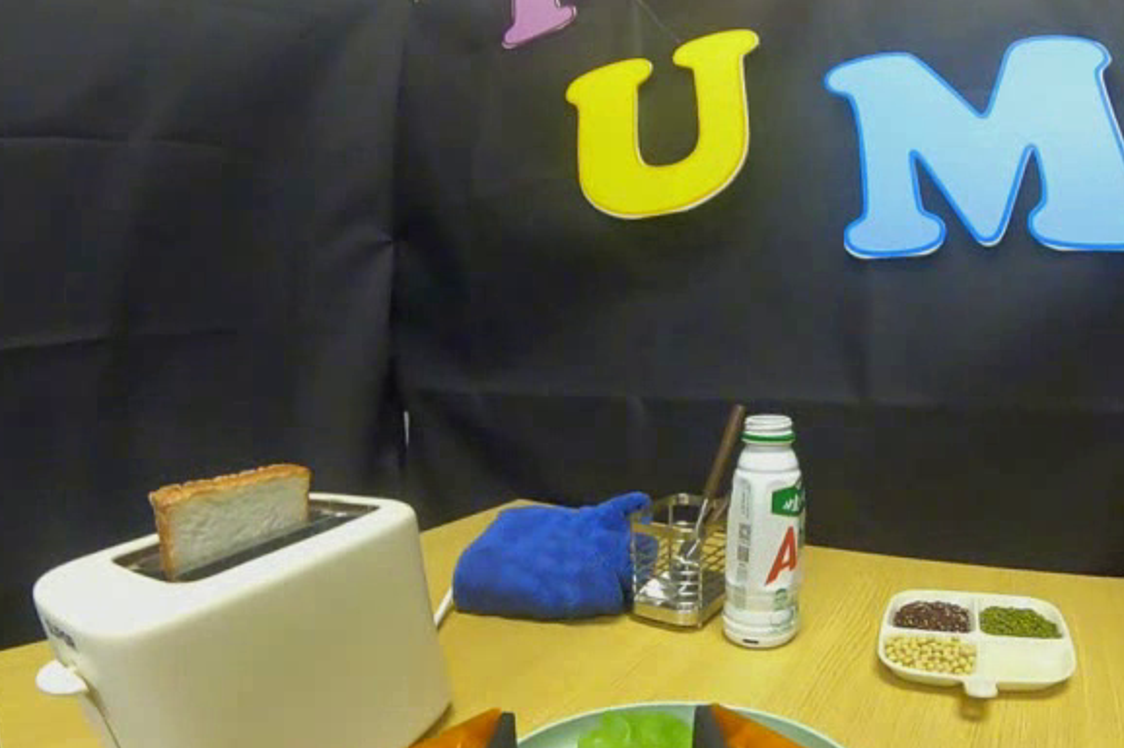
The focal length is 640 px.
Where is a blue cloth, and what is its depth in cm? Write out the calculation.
Position in the image: (551, 556)
Edges: (453, 576), (632, 552)
Span in pixels = √((632 − 453)² + (576 − 552)²) = 181 px
Real span ≈ 16.6 cm
Distance = focal length × real span / span in pixels = 640 × 16.6 / 181 = 58.7 cm
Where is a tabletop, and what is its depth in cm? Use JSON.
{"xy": [1062, 745], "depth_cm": 29.1}
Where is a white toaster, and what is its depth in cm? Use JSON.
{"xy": [257, 675], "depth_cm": 23.8}
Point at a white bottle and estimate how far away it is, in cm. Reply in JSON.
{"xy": [765, 531], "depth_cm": 47.0}
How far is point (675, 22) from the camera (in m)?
0.699
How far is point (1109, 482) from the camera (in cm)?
51.1
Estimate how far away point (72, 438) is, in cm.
71.2
